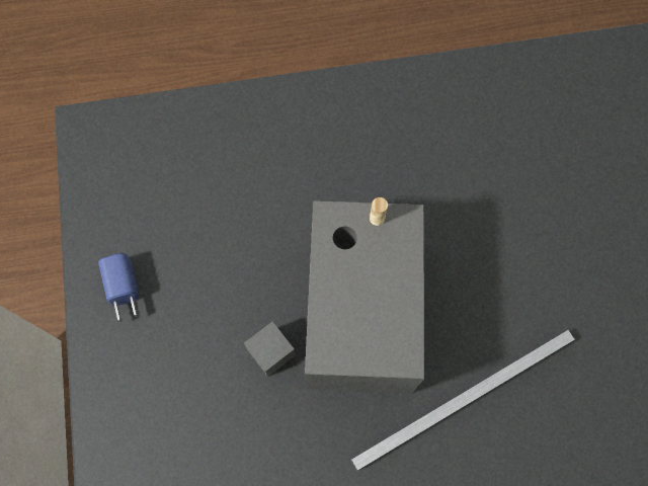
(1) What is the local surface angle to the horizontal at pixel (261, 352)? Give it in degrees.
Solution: 0°
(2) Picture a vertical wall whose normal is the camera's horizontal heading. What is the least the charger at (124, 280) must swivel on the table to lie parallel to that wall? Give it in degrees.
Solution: 73°
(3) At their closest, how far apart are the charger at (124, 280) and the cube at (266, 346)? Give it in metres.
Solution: 0.088 m
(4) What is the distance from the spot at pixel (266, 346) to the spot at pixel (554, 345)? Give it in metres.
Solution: 0.218 m
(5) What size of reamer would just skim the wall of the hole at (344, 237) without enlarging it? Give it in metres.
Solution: 0.017 m
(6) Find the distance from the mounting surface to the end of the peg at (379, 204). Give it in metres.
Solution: 0.026 m
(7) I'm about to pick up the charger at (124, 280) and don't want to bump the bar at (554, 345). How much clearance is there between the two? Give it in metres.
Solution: 0.195 m
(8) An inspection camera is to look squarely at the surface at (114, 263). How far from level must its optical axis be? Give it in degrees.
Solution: 89°
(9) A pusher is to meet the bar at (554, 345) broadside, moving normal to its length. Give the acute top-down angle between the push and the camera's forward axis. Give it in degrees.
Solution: 30°
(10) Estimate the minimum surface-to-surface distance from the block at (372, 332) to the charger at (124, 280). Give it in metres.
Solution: 0.133 m
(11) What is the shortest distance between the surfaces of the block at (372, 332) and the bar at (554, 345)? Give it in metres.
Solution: 0.019 m
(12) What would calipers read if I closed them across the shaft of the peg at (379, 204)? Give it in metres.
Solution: 0.011 m
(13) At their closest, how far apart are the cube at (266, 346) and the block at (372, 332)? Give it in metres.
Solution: 0.010 m
